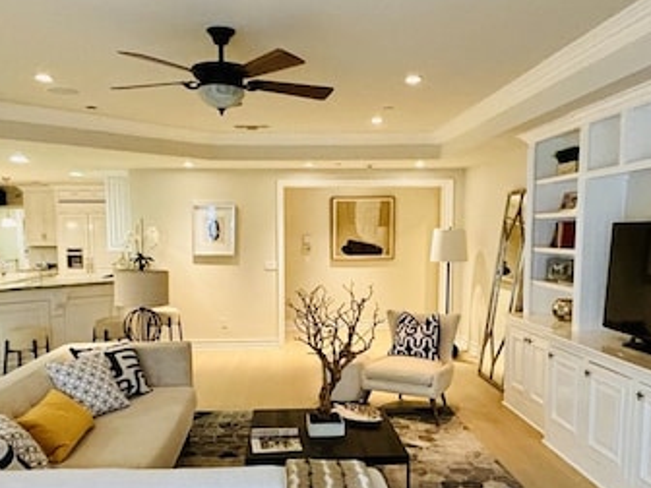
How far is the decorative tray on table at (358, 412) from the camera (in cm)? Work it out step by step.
Endpoints: (334, 410), (383, 416)
True span ≈ 30.9 cm
Apparent span = √((383 − 334)² + (416 − 410)²) = 49 px
Focal length ≈ 580 px
Distance from the camera = focal length × true span / apparent span = 580 × 30.9 / 49 = 365.8 cm
